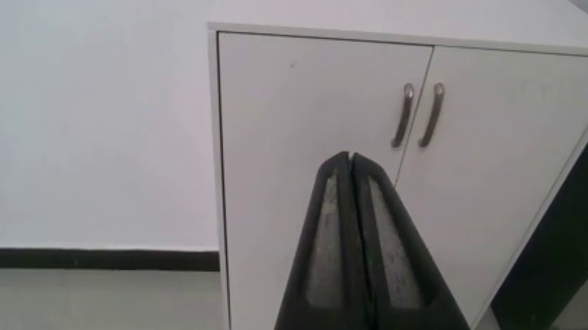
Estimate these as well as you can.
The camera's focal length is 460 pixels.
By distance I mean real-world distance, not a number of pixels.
Measured point to point, the spot at pixel (x=59, y=107) and the spot at pixel (x=166, y=20) are 228 millimeters apart.
The segment joining the spot at pixel (x=439, y=166) and the spot at pixel (x=573, y=180) has a length of 323 millimeters.
Between the spot at pixel (x=66, y=160) and the spot at pixel (x=169, y=17), the more distant from the lens is the spot at pixel (x=66, y=160).
The estimated depth of the spot at pixel (x=166, y=20) from the camera is 634 millimeters.
The camera is separated from the spot at pixel (x=35, y=230) by 868 millimeters.
